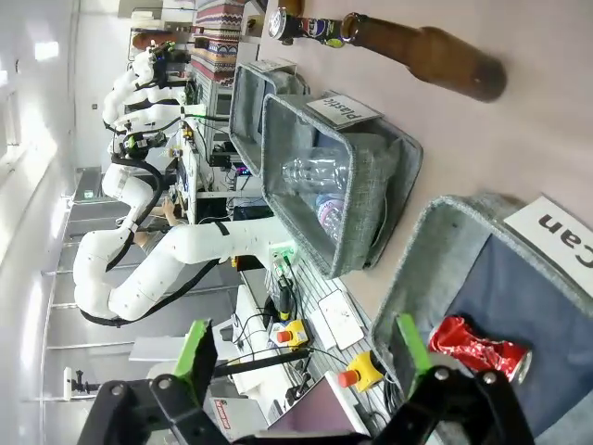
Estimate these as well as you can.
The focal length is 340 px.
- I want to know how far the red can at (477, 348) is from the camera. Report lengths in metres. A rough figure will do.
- 0.30 m
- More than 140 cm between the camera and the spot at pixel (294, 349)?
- no
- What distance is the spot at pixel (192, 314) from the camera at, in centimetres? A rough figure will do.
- 349 cm
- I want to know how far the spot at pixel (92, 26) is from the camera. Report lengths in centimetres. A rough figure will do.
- 373 cm
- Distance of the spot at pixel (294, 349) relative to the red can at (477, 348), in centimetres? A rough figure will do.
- 79 cm
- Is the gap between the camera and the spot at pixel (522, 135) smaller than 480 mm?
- yes
